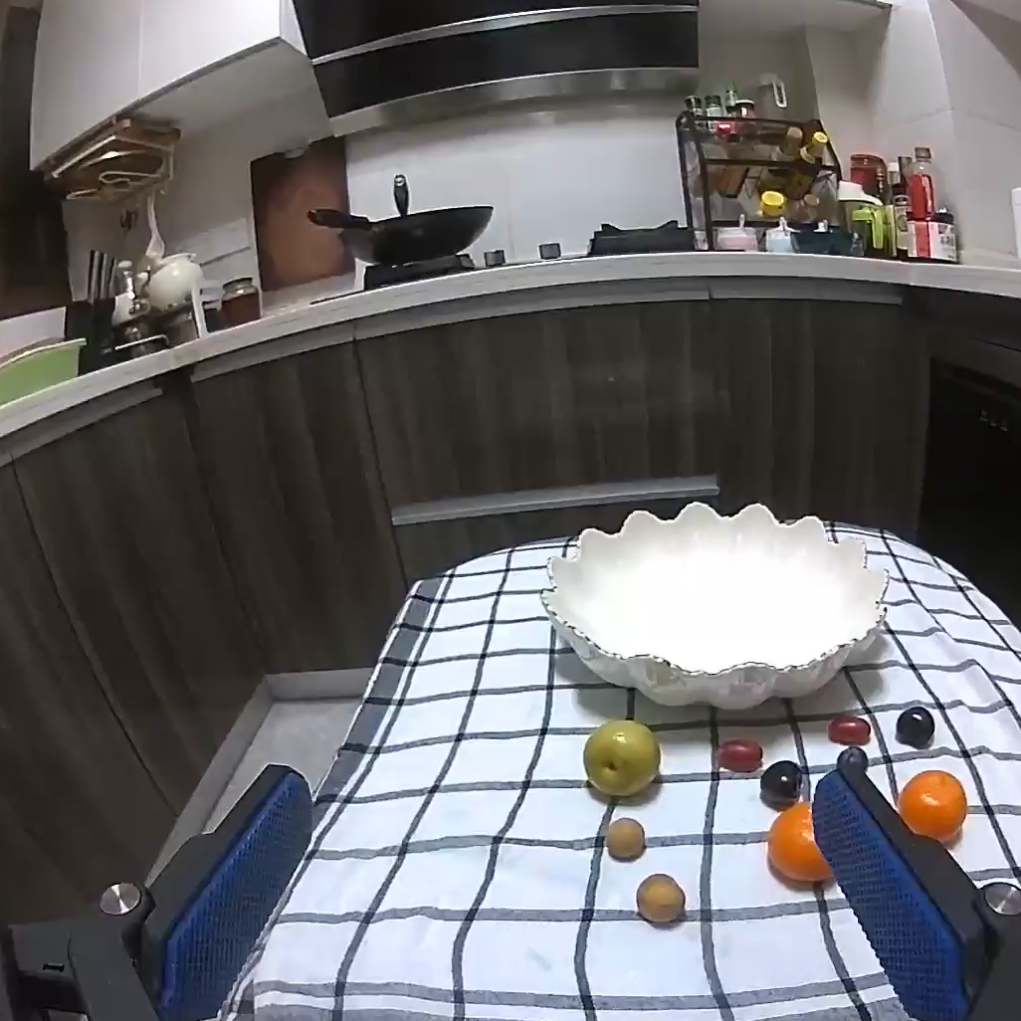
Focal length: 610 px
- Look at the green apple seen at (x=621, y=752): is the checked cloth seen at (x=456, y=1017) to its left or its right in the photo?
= left
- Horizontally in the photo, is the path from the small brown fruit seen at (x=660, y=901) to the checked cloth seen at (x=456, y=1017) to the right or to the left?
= left
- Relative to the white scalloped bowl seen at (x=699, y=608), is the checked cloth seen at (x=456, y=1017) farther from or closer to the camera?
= closer
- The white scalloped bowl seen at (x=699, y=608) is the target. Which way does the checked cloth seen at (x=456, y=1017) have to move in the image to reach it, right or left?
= right
